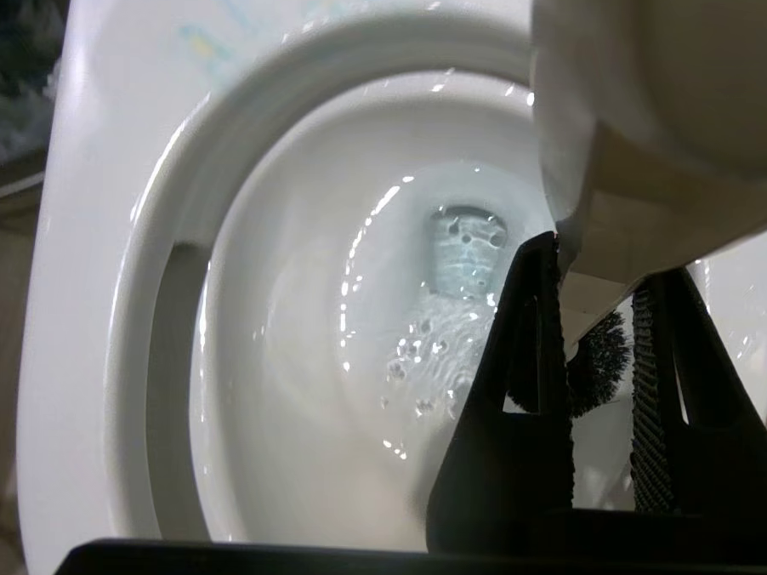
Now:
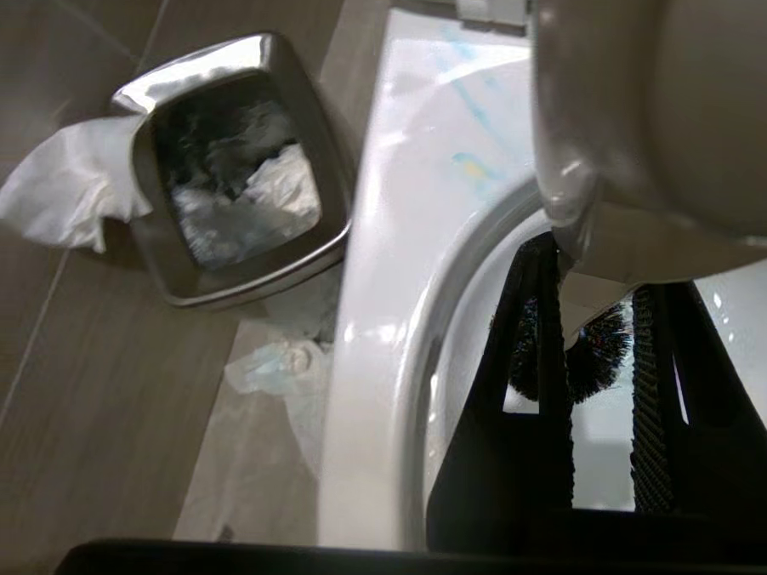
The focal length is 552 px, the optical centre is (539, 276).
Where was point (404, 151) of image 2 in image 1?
[116, 19]
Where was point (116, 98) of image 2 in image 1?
out of view
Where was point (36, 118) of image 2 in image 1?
out of view
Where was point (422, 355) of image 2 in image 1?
[149, 262]
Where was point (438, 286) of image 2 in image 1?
[163, 182]
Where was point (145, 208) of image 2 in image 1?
out of view
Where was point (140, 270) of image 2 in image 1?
out of view
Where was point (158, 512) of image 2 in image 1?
out of view
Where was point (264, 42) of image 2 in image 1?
out of view
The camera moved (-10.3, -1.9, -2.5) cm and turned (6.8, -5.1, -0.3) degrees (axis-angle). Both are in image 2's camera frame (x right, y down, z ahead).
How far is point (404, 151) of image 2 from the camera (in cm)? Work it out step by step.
In image 1: (116, 19)
Lens distortion: small
Corrected for the turn = (116, 19) rotated by (-6.8, 5.1, 0.3) degrees = (206, 105)
Parallax in x = 206 - 404 = -198 px
Pixels from centre = 206 - 539 = -333 px
Depth = (focal length * move right - pixels from centre * move ahead) / parallax = (552 * (-10.3) - (-333) * (-2.5)) / (-198) = (-5685.6 - 832.5) / (-198) = -6518.1 / (-198) = 32.9 cm
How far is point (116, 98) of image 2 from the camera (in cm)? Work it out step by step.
In image 1: out of view, so can't triangulate
Estimated depth ~ 46.0 cm
